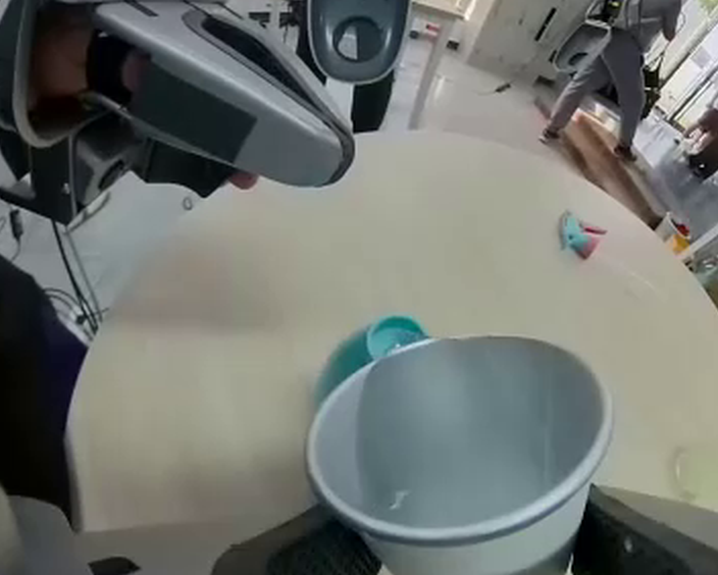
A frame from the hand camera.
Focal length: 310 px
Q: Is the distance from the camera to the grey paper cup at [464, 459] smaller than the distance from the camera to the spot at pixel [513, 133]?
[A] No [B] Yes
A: [B] Yes
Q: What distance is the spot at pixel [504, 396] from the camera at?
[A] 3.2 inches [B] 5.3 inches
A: [A] 3.2 inches
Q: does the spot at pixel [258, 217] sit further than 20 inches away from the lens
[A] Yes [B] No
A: [B] No
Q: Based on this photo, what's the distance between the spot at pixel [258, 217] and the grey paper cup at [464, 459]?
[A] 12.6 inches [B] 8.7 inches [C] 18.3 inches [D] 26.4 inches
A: [A] 12.6 inches
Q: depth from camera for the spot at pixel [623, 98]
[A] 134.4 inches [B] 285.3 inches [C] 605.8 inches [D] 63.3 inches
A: [D] 63.3 inches
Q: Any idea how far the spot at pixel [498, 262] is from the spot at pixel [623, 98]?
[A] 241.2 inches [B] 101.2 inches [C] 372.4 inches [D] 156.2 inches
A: [B] 101.2 inches
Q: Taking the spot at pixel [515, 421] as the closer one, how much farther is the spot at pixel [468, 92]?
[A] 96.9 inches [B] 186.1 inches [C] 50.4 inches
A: [A] 96.9 inches
